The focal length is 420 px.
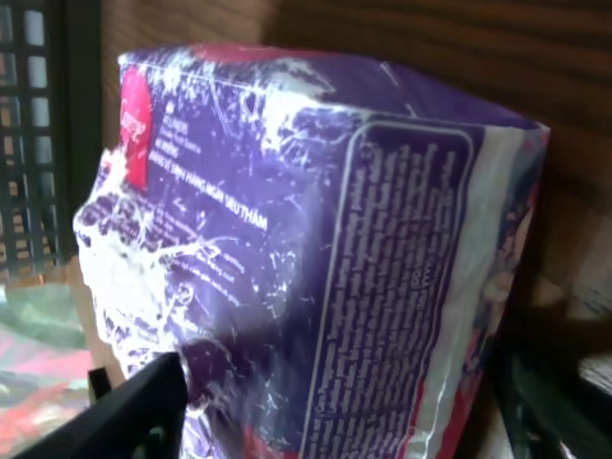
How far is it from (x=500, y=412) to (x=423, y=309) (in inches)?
1.64

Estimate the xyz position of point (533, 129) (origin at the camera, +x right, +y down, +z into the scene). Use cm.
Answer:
(3.7, -1.6, 6.4)

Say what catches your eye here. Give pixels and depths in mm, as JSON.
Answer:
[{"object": "packet", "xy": [332, 255], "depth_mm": 61}]

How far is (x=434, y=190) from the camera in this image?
0.06 meters

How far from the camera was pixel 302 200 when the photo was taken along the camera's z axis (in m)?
0.06

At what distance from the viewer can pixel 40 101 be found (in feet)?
1.28

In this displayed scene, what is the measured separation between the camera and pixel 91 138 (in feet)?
1.43

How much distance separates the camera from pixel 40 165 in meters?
0.41

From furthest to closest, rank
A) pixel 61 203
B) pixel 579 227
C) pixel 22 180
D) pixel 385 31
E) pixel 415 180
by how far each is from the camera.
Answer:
pixel 61 203 > pixel 22 180 > pixel 385 31 > pixel 579 227 > pixel 415 180

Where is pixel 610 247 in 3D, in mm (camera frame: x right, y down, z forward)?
(58, 4, 75)

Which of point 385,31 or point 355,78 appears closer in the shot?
point 355,78

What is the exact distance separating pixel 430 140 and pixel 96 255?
9.5cm

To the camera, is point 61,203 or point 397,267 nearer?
point 397,267

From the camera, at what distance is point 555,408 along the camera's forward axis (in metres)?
0.07

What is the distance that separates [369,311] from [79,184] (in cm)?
46.1

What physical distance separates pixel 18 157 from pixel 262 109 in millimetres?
426

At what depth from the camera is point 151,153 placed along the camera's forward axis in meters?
0.10

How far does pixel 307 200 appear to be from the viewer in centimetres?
6.1
